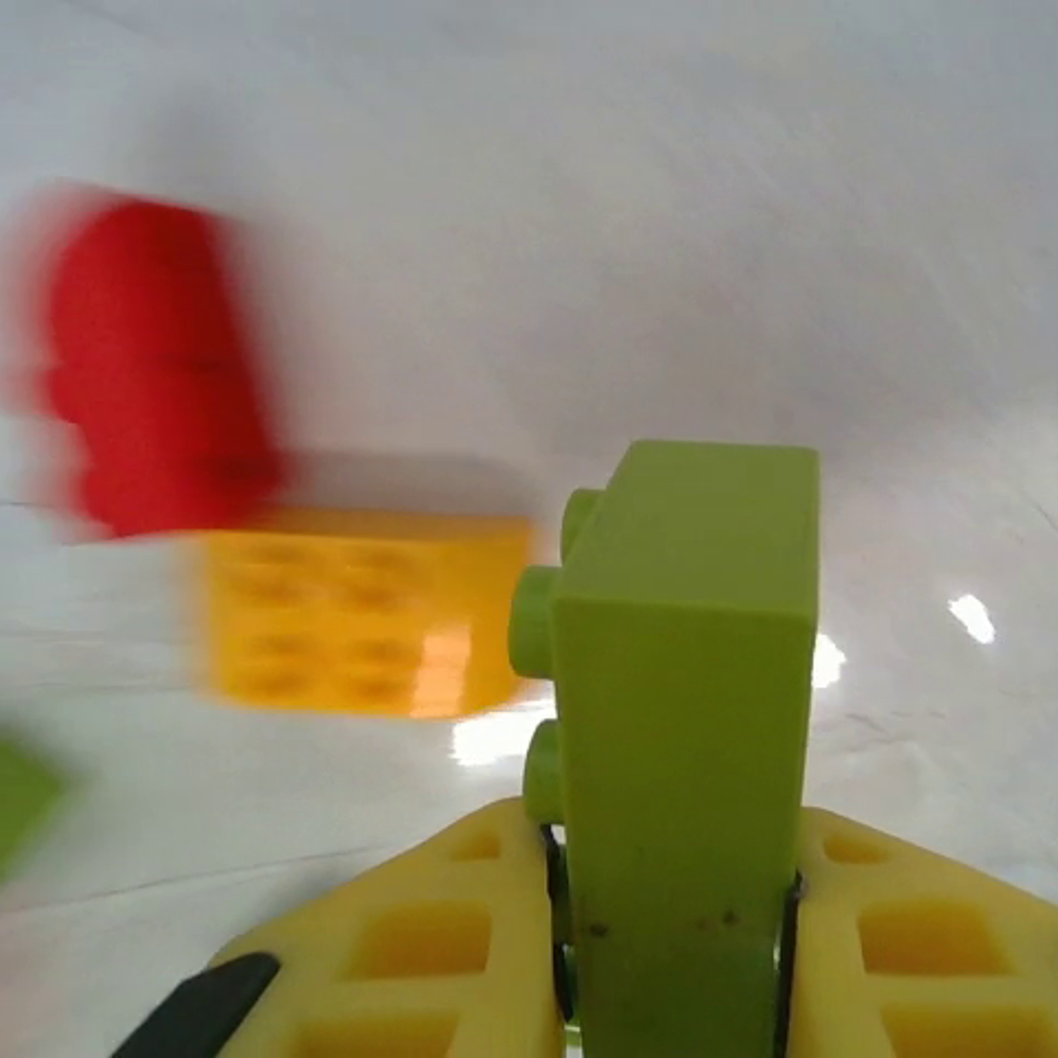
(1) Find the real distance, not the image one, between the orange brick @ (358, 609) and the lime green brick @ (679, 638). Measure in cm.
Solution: ~9.6 centimeters
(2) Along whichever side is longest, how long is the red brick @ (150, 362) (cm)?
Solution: ~4.6 centimeters
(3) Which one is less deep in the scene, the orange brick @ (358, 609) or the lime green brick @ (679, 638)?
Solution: the lime green brick
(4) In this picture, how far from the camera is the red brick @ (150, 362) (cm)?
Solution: ~12.1 centimeters
